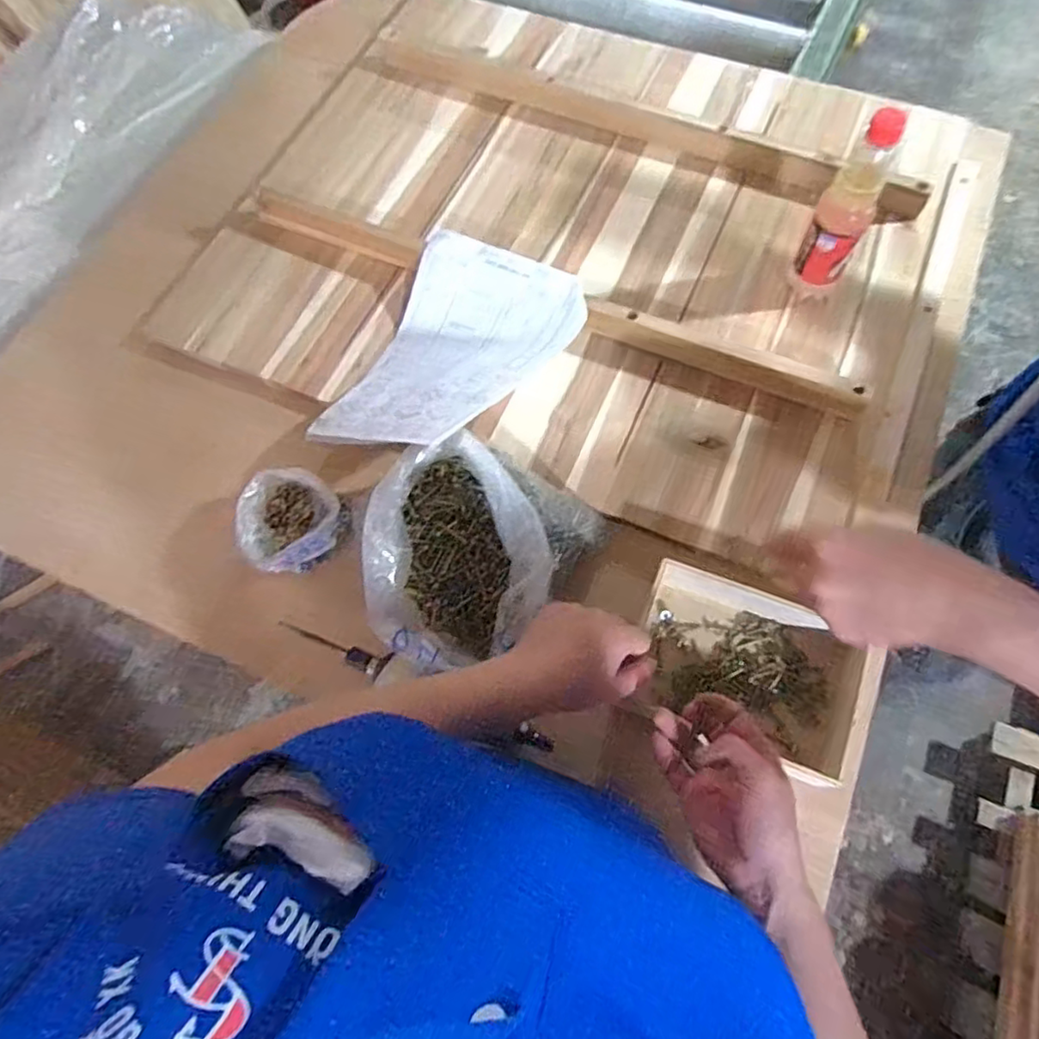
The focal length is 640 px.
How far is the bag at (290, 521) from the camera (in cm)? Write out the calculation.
Edge pixels: (234, 520), (347, 520)
Physical size ~ 11.5 cm
Size in pixels = 347 - 234 = 113 px
Distance = focal length * physical size / size in pixels = 640 * 11.5 / 113 = 65.1 cm
